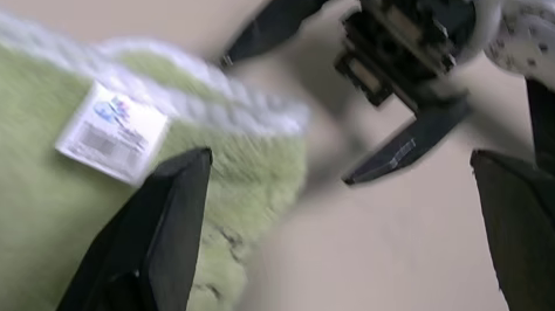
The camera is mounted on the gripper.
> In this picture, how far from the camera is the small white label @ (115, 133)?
It's about 5.7 in away.
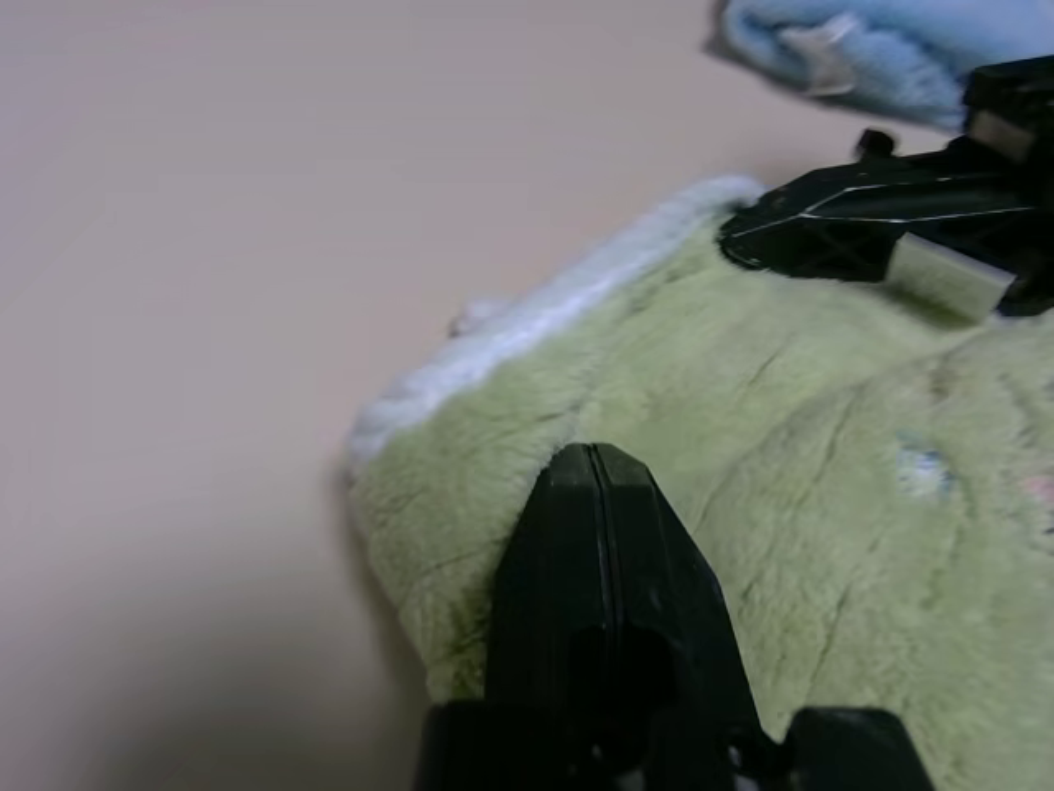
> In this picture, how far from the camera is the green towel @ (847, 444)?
It's about 6.3 in away.
